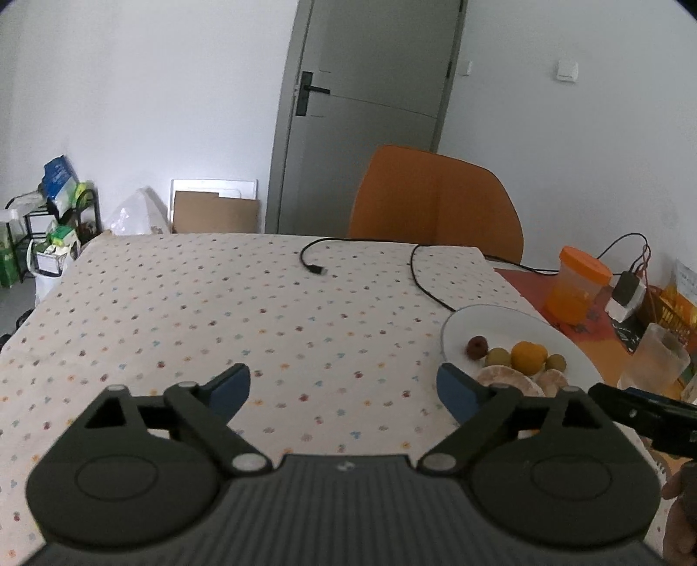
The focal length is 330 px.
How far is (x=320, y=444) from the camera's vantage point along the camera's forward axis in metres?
0.220

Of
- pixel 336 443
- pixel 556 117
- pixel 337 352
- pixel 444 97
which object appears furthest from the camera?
pixel 444 97

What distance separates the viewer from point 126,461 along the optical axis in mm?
50

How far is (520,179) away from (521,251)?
50.3cm

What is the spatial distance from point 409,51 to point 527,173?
0.925 meters

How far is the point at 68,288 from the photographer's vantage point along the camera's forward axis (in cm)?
29.6

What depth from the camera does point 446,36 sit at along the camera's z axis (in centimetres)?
130.0

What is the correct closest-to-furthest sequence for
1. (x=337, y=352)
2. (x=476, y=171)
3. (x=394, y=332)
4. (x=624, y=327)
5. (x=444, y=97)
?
1. (x=337, y=352)
2. (x=394, y=332)
3. (x=624, y=327)
4. (x=476, y=171)
5. (x=444, y=97)

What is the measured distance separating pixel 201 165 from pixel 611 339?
1731mm

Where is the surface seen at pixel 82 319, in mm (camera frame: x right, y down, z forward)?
(-286, 30, 264)

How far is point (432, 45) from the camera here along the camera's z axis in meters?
1.323

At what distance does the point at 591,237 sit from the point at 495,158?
599 millimetres

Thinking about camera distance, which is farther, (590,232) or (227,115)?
(227,115)

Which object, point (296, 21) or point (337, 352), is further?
point (296, 21)

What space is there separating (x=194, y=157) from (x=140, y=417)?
65.92 inches

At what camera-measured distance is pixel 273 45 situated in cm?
119.9

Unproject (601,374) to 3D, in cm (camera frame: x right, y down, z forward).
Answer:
(36.1, 11.7, 34.6)

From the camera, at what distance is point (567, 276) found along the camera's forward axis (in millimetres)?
433

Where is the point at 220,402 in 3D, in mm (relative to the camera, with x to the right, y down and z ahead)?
(-48, 42, 111)

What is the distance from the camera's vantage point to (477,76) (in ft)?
4.072

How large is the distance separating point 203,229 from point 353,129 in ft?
3.015

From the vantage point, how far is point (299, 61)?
1263mm

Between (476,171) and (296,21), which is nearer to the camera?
(476,171)
